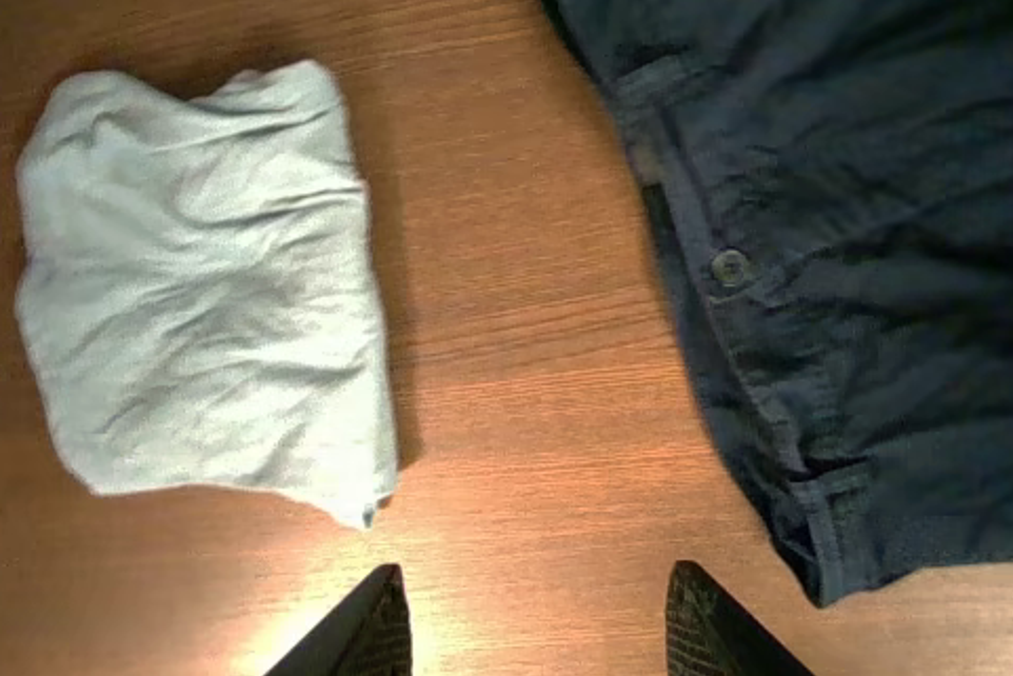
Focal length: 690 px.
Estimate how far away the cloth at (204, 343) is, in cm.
38.6
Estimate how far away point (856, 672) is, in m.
0.383
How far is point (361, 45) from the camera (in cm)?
36.2
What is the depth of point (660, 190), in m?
0.342
